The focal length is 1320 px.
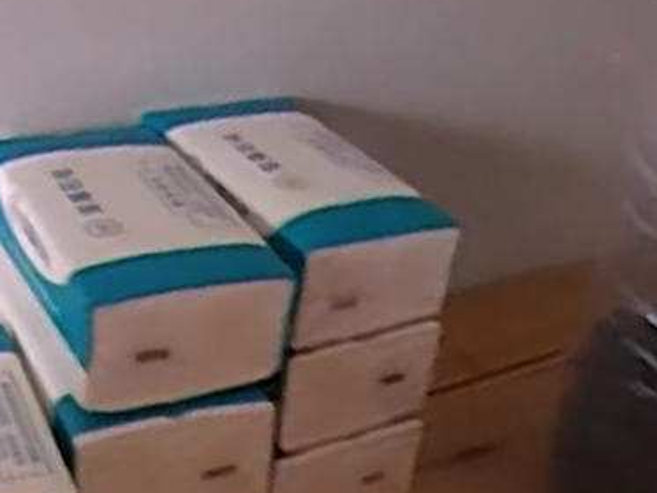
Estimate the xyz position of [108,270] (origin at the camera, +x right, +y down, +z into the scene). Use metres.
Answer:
(-0.088, 0.009, 0.529)

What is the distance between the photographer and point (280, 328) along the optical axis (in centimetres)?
56.1

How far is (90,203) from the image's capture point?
0.573 m

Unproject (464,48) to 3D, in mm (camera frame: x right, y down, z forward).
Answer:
(82, -120, 799)

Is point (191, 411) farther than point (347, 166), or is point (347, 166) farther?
point (347, 166)

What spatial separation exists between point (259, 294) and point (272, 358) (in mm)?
34

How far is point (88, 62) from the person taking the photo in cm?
61.6

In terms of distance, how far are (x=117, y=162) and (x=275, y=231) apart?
87 mm

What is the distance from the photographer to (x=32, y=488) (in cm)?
50.4

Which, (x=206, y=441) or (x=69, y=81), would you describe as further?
(x=69, y=81)

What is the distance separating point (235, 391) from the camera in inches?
22.20

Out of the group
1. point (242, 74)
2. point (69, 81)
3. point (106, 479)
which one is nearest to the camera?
point (106, 479)

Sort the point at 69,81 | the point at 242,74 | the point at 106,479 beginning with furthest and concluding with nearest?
the point at 242,74
the point at 69,81
the point at 106,479

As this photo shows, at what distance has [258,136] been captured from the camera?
667mm

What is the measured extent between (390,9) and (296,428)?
25.0cm

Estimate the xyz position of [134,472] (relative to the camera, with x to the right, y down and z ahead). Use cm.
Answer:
(-8.1, 9.4, 55.2)

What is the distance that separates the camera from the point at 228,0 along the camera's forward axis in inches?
25.20

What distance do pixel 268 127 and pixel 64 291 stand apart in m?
0.182

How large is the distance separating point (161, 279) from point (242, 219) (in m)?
0.075

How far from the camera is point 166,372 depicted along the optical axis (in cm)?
54.6

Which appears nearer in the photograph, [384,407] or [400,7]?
[384,407]

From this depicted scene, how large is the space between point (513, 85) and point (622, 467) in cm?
27.9

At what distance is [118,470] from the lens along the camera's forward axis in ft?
1.796
